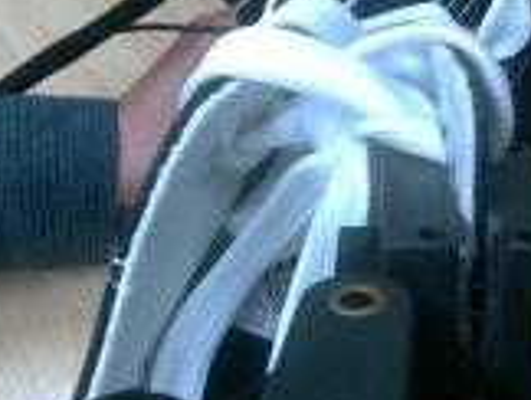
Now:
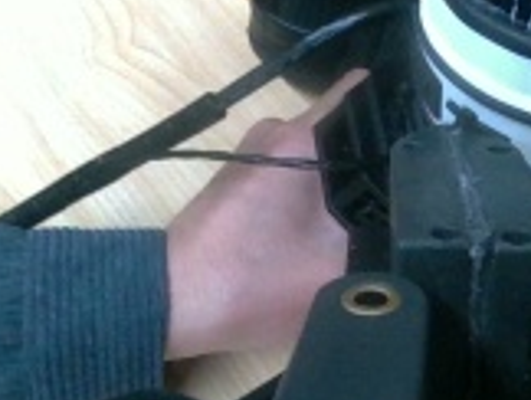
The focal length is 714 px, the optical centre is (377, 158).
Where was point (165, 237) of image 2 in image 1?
[117, 105]
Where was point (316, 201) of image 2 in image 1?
hidden
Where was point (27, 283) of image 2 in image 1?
[4, 130]
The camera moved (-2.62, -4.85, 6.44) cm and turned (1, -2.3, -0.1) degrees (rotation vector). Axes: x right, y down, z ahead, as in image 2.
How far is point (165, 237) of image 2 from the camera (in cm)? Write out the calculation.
In image 1: (117, 105)
Lens distortion: small
Without the rotation = (117, 105) rotated by (-1, 2.3, 0.1) degrees = (149, 118)
Disparity in y = 118 - 237 = -119 px
Pixels from centre = 118 - 158 = -40 px
Depth = (focal length · move down - pixels from centre · move ahead) / disparity = (714 · (-4.85) - (-40) · 6.44) / (-119) = (-3462.9 - (-257.6)) / (-119) = -3205.3 / (-119) = 26.9 cm
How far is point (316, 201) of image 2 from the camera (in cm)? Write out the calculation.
In image 1: hidden, so can't triangulate
Depth ≈ 26.2 cm
